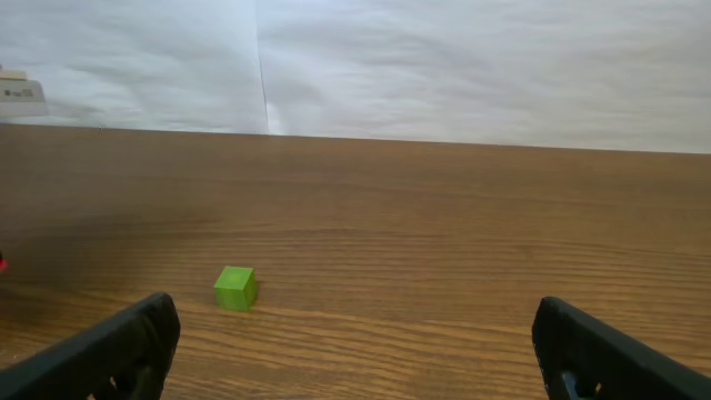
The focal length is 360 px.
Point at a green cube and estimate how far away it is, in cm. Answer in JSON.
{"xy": [237, 288], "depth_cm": 30.5}
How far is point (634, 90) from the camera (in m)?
0.545
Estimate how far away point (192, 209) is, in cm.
44.9
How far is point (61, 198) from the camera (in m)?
0.470
